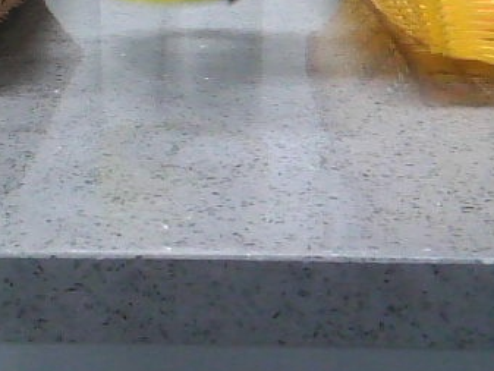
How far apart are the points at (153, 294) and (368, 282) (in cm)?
7.6
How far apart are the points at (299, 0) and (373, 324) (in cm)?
64.1
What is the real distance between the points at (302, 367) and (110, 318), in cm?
8.6
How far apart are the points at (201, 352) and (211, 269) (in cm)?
5.6
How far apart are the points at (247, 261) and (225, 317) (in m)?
0.024
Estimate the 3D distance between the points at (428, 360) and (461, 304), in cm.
4.6
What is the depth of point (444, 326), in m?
0.259
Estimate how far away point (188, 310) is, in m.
0.258
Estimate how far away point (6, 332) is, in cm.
26.4
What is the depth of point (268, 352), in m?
0.290
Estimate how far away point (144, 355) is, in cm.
29.2
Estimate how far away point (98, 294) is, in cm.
25.6
